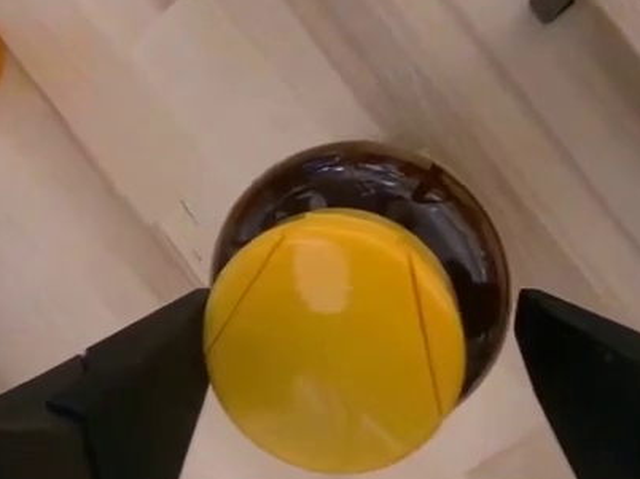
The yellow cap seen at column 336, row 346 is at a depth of 8 centimetres.
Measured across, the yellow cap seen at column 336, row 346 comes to 4 centimetres.
